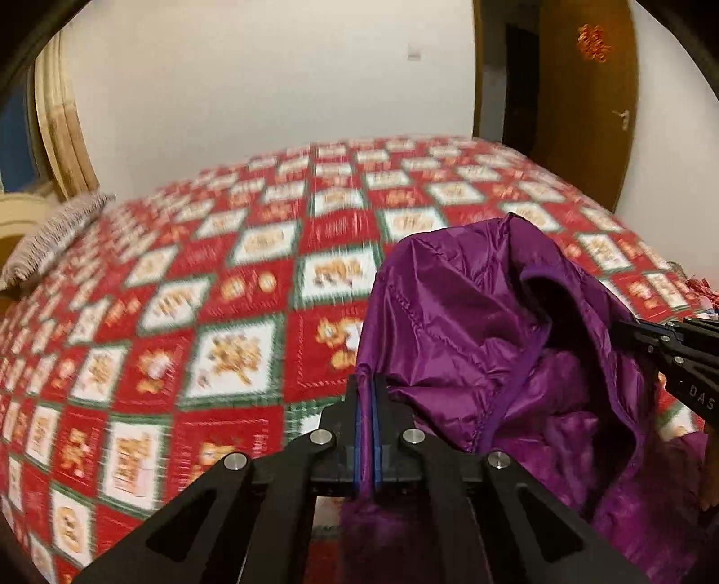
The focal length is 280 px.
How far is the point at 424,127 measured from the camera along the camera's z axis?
4.797ft

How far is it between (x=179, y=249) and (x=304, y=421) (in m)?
0.335

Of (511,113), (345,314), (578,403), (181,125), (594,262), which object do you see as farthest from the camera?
(511,113)

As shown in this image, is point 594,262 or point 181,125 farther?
point 181,125

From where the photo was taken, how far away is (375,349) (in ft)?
0.461

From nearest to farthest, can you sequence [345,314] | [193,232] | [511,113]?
[345,314]
[193,232]
[511,113]

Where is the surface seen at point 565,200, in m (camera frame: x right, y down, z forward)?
(0.387, -0.209, 0.389)

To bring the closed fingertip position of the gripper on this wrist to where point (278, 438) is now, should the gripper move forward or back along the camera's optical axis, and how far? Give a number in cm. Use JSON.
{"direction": "forward", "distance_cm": 2.5}

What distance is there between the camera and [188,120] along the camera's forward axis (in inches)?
42.34

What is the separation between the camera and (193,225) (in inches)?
15.63

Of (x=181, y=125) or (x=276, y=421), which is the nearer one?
(x=276, y=421)

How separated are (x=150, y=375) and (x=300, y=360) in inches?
5.76

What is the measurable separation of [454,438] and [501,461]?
68mm

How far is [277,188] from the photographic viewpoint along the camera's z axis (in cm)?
47.0

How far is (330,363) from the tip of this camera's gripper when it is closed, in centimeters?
6.8

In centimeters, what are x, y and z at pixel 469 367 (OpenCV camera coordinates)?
(6.2, 3.3, 14.9)

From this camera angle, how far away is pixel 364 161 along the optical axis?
21.87 inches

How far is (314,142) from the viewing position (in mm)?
1405

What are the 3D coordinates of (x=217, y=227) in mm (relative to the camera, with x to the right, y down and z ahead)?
(-224, -128, 374)

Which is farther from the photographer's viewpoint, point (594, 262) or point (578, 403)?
point (594, 262)

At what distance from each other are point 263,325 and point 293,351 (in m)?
0.042

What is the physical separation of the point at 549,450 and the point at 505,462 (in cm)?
10.1

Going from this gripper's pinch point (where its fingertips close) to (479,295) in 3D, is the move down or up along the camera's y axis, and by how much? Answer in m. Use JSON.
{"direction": "up", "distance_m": 0.043}

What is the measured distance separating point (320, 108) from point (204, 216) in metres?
1.306

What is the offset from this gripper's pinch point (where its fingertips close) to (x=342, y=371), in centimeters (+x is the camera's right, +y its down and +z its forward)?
(-1.3, 0.8, 5.8)

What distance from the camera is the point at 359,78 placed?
1.177m

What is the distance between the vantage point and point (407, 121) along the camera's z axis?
4.659 feet
